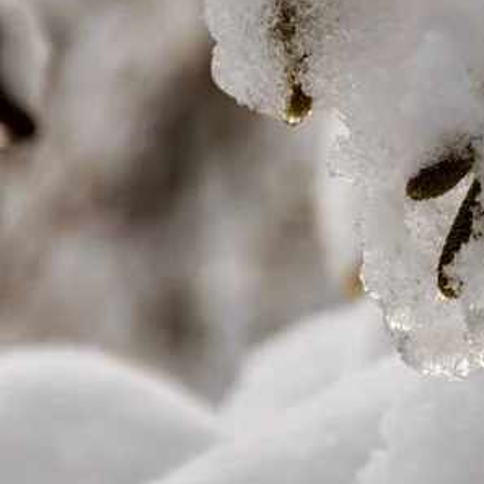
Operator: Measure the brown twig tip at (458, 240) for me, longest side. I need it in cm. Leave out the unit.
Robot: 2.1
